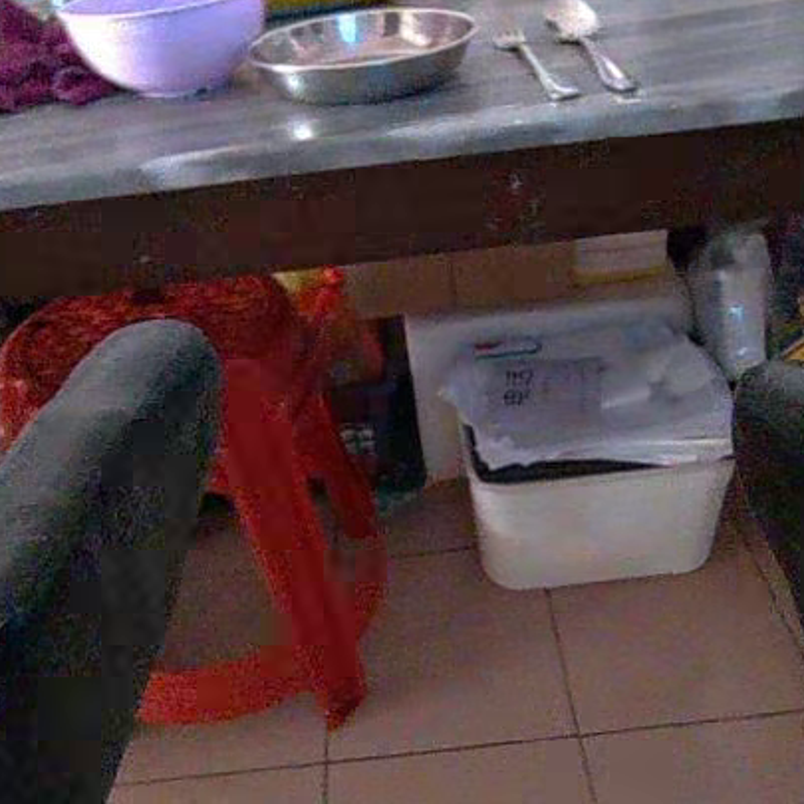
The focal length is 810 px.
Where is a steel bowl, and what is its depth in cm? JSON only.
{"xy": [382, 40], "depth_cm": 57.7}
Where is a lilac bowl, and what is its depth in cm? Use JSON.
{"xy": [165, 38], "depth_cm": 51.9}
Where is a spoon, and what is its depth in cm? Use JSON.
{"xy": [570, 14], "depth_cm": 59.3}
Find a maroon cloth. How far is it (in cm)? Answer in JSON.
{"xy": [32, 68], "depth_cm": 58.8}
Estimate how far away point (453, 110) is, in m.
0.479
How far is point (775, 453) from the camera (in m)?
0.094
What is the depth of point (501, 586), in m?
1.055
